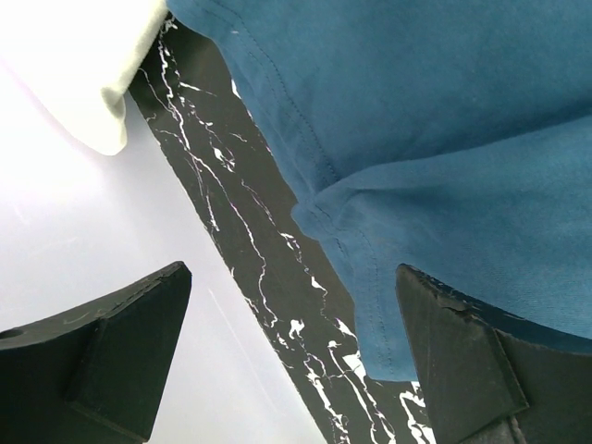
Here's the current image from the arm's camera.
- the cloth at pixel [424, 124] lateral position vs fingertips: 6 cm right
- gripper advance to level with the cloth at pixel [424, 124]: 5 cm
